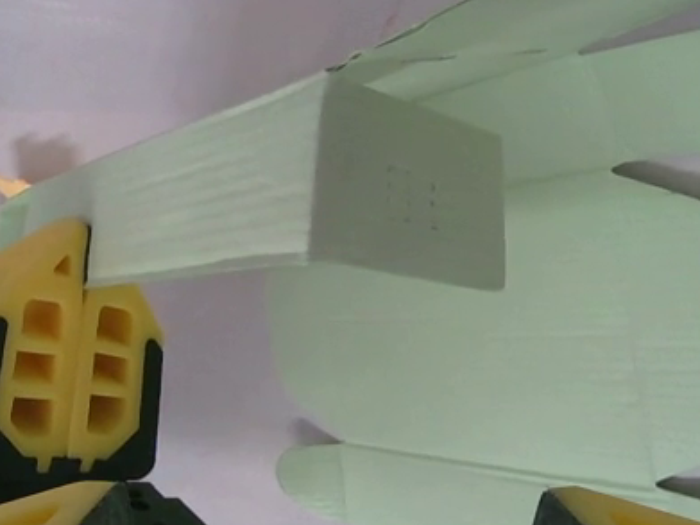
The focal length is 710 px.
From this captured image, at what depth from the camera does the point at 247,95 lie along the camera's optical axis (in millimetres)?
333

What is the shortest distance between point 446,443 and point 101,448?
0.483 ft

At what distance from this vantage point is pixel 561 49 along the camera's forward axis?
22.9 cm

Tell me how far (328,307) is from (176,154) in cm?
16.4

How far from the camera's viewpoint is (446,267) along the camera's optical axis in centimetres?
14.8

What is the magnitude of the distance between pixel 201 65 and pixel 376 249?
25.2 cm

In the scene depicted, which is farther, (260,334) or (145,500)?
(260,334)

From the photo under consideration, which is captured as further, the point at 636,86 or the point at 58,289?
the point at 636,86

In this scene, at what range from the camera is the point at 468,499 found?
280 millimetres

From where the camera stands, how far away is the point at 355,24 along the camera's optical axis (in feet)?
0.936

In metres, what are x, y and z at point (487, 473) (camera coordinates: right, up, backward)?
(0.053, -0.081, -0.272)

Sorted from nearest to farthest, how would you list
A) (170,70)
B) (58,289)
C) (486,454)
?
1. (58,289)
2. (486,454)
3. (170,70)

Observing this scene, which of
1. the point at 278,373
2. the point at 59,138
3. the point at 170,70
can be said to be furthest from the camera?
the point at 59,138

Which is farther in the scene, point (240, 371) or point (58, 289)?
point (240, 371)

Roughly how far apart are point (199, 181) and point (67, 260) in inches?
2.14

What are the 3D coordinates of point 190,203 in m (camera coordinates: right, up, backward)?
(-0.035, 0.013, -0.154)

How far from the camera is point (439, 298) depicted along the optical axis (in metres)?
0.276

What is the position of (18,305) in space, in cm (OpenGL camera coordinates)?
(-8.2, -1.1, -17.1)

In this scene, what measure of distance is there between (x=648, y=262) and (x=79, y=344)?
6.70 inches

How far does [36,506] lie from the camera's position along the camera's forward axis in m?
0.081

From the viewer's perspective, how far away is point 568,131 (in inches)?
9.19

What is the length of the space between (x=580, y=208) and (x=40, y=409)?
0.174m

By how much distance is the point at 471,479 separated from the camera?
0.277 m
